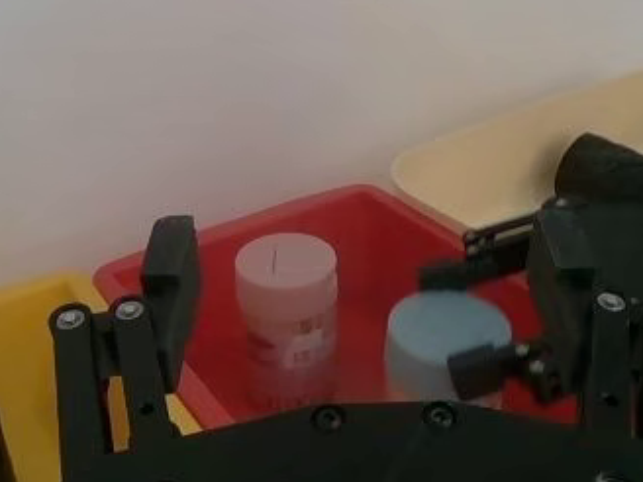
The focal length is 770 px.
Question: i need the depth for the spot at (269, 263)
A. 25.6cm
B. 38.1cm
Answer: B

Question: Determine whether the spot at (618, 349) is located at a distance greater than 7cm from the camera.
A. No
B. Yes
Answer: B

Question: Camera distance of the spot at (175, 102)?
A. 24.6cm
B. 44.6cm
Answer: B

Question: Which lies at a shorter distance from the camera: the spot at (142, 140) or the spot at (528, 441)?
A. the spot at (142, 140)
B. the spot at (528, 441)
Answer: B

Question: how far away is the spot at (579, 6) from the camera in this shot
A. 61.7cm
B. 87.8cm
Answer: A

Question: If I'm looking through this camera, how far away is the spot at (636, 57)?
A. 69.9cm
B. 41.1cm
Answer: A

